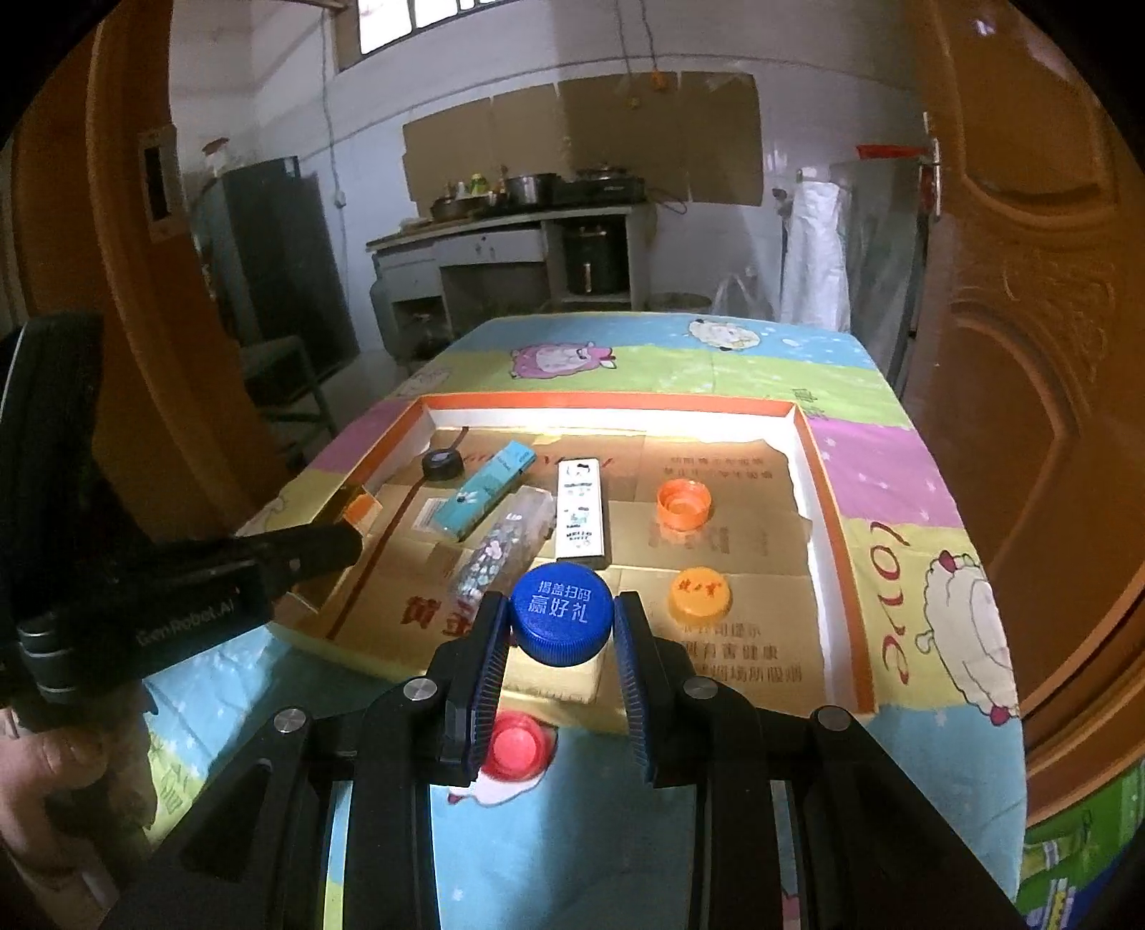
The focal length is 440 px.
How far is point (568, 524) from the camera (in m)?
0.24
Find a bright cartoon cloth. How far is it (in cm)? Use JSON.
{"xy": [590, 847], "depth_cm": 12.4}
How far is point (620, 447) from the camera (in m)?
0.31
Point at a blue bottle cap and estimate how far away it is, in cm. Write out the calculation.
Position in the image: (562, 605)
Endpoints: (513, 619), (612, 609)
Size in pixels = sqrt((612 - 513)**2 + (619 - 609)**2) = 100 px
True size ~ 2.7 cm
Distance from the camera = focal length * true size / size in pixels = 440 * 2.7 / 100 = 11.9 cm
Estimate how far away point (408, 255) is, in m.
1.66
